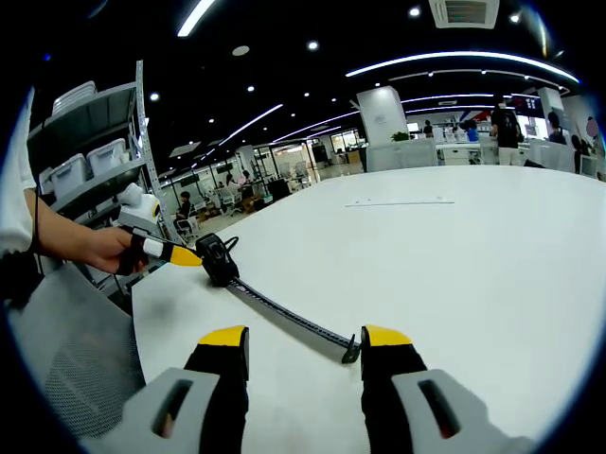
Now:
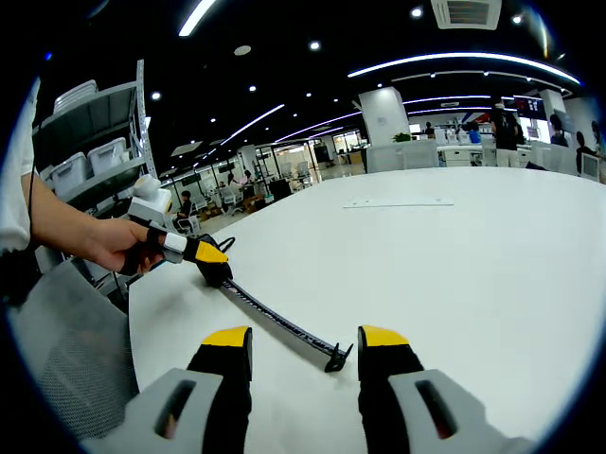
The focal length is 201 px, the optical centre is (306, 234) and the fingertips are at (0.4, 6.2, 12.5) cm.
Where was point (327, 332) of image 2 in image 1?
[338, 326]
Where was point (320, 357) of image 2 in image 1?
[336, 349]
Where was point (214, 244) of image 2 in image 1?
[220, 243]
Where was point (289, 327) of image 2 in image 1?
[302, 322]
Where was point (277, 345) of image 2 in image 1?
[290, 340]
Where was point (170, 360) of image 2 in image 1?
[174, 360]
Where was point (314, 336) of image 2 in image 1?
[328, 330]
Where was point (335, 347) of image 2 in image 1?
[351, 339]
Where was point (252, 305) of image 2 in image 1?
[262, 302]
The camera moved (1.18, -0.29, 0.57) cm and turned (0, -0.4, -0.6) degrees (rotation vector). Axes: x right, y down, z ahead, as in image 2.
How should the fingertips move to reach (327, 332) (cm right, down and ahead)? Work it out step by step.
Match in image 1: (338, 326)
Lens distortion: too large to triangulate
Depth by eye ≈ 17.4 cm
Right of the camera ≈ 2.0 cm
Down from the camera ≈ 9.4 cm
Offset = (right, down, depth) − fingertips = (2.0, 9.4, 17.4) − (0.4, 6.2, 12.5) = (1.6, 3.2, 4.9) cm
Between the fingers? no
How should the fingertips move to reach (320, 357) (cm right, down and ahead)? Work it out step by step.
Match in image 1: (336, 349)
Lens distortion: too large to triangulate
Depth by eye ≈ 14.8 cm
Right of the camera ≈ 1.2 cm
Down from the camera ≈ 10.5 cm
Offset = (right, down, depth) − fingertips = (1.2, 10.5, 14.8) − (0.4, 6.2, 12.5) = (0.8, 4.3, 2.3) cm
Between the fingers? no
